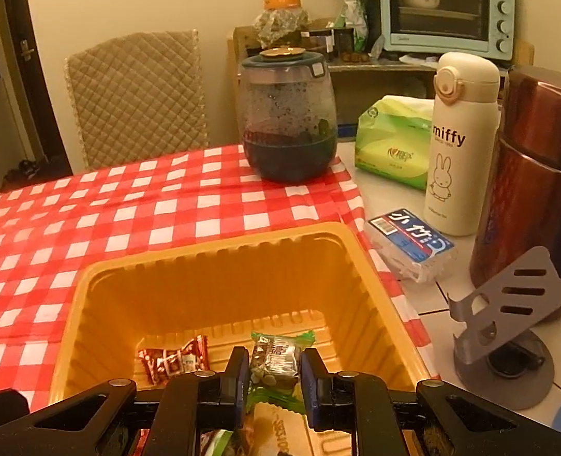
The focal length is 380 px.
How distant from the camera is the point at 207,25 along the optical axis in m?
1.183

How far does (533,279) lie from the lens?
0.690 ft

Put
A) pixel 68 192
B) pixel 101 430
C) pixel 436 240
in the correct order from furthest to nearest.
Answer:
1. pixel 68 192
2. pixel 436 240
3. pixel 101 430

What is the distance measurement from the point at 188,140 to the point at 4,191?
82.17 inches

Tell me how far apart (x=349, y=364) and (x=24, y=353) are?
0.947ft

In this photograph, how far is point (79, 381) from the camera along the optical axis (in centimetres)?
20.5

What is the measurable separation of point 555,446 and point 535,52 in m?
1.262

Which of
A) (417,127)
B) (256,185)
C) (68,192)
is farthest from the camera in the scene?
(68,192)

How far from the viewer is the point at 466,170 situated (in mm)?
343

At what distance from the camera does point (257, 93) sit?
44.8cm

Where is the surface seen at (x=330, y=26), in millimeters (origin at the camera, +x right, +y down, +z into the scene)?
(169, -679, 1166)

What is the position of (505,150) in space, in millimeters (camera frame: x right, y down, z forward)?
(171, -62, 255)

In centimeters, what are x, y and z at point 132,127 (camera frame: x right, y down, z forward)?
(-46.0, -32.3, 112.4)

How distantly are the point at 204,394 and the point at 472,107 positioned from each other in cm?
33.1

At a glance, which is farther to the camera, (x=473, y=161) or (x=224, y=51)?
(x=224, y=51)

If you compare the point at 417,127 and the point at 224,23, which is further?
the point at 224,23

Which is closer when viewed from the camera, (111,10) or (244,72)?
(244,72)

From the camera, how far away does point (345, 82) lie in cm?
127.8

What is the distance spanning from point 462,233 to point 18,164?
10.918 feet

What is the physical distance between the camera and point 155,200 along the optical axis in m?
0.493

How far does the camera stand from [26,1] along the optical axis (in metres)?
2.212

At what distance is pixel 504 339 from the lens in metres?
0.204

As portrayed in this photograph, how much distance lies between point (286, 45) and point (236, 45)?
0.493 feet
